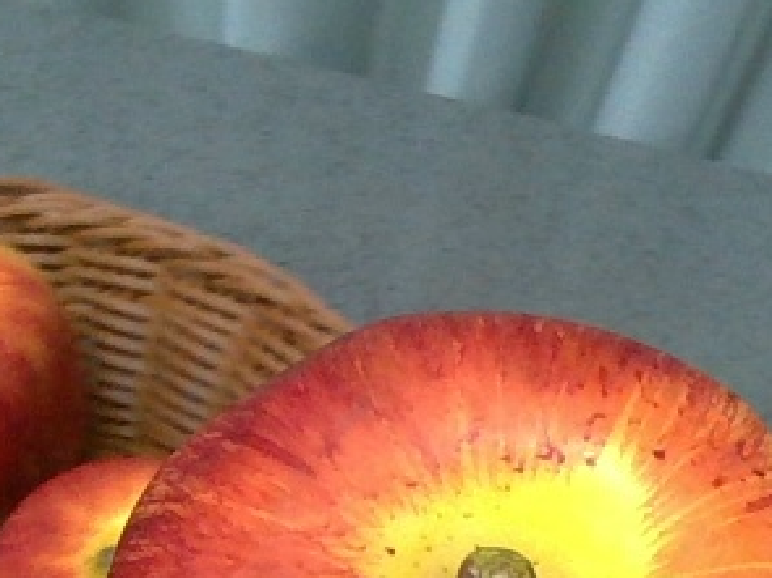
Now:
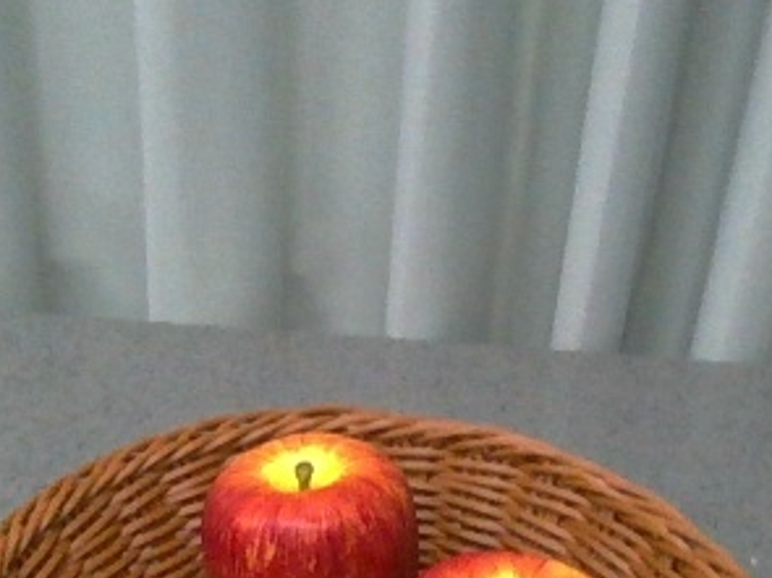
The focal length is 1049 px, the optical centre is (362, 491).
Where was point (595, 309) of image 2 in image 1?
[485, 50]
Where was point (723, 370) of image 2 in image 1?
[626, 152]
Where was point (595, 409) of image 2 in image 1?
[449, 186]
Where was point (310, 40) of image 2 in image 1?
out of view
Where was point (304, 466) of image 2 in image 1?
out of view
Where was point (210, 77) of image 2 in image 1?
out of view
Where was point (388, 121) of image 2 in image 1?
out of view
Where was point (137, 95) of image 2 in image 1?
out of view
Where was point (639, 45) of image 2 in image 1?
out of view
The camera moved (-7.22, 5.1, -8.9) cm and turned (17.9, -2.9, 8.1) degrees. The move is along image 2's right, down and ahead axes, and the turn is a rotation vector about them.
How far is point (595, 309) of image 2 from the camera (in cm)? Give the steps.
Same point in image 1: (485, 50)
Lens distortion: small
With the camera's turn undone = (485, 50) rotated by (-17.9, 2.9, -8.1) degrees = (491, 383)
Disparity in x = 491 - 595 = -104 px
Pixels from centre = 491 - 362 = 129 px
Depth = (focal length * move right - pixels from centre * move ahead) / disparity = (1049 * (-7.22) - 129 * (-8.9)) / (-104) = (-7573.78 - (-1148.1)) / (-104) = -6425.68 / (-104) = 61.8 cm
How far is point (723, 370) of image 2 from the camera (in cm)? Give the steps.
Same point in image 1: (626, 152)
Lens distortion: small
With the camera's turn undone = (626, 152) rotated by (-17.9, 2.9, -8.1) degrees = (642, 452)
Disparity in y = 452 - 370 = 82 px
Pixels from centre = 452 - 491 = -39 px
Depth = (focal length * move down - pixels from centre * move ahead) / disparity = (1049 * 5.1 - (-39) * (-8.9)) / 82 = (5349.9 - 347.1) / 82 = 5002.8 / 82 = 61.0 cm
